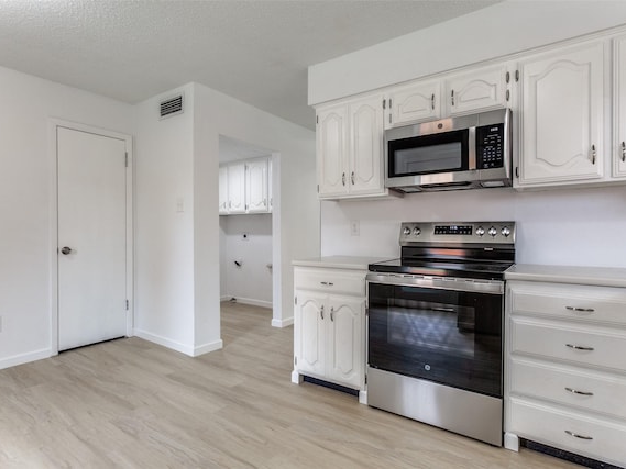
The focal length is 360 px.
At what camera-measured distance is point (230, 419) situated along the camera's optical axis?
215 centimetres

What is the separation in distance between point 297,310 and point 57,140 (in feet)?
8.90

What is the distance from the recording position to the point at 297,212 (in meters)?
4.48

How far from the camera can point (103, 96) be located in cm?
357

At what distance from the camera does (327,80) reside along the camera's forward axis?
9.35ft

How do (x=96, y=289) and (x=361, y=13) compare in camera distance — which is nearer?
(x=361, y=13)

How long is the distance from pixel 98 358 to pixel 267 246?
107 inches

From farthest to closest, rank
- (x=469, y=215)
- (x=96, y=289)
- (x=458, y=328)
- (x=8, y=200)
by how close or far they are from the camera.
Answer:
(x=96, y=289), (x=8, y=200), (x=469, y=215), (x=458, y=328)

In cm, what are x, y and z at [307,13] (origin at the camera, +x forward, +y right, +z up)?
(225, -4, 138)

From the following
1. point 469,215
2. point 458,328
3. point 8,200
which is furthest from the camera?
point 8,200

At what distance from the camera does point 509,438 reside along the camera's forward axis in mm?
1899

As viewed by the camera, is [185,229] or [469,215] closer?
[469,215]

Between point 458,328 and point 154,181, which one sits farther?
point 154,181

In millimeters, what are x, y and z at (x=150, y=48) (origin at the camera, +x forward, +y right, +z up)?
(2648, -1211, 1380)

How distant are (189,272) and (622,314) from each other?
300 cm

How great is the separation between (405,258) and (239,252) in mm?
3624

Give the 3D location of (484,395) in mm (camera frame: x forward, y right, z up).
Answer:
(1929, 913, -862)

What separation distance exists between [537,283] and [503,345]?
364mm

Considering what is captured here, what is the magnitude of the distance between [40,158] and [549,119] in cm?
391

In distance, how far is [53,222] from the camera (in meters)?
3.22

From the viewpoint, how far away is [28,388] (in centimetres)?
254

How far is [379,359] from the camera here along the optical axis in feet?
7.46

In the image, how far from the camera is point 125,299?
377cm
